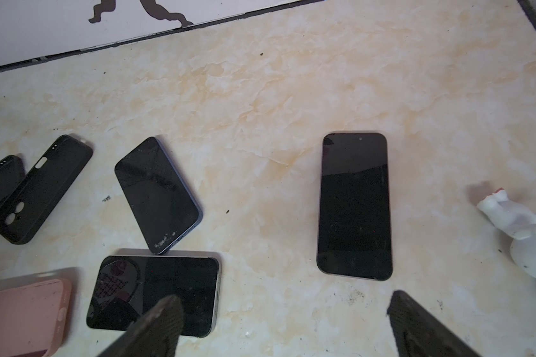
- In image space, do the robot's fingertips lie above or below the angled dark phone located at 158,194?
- Below.
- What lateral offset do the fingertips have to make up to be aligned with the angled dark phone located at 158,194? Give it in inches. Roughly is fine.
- 6 inches to the left.
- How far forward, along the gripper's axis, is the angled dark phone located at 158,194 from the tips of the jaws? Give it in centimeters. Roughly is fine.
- Around 18 centimeters.
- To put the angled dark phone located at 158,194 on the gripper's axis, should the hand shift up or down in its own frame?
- Down.
